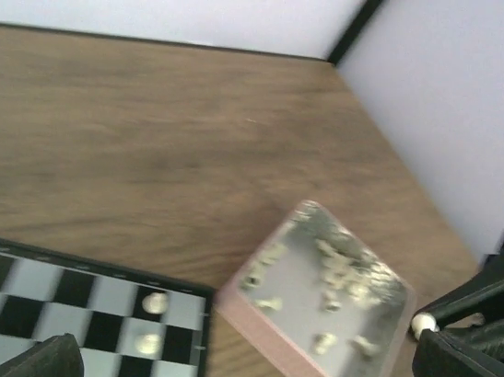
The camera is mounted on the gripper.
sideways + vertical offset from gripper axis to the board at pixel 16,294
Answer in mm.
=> left: 183 mm, then down: 99 mm
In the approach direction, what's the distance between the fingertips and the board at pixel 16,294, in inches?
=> 6.4 in
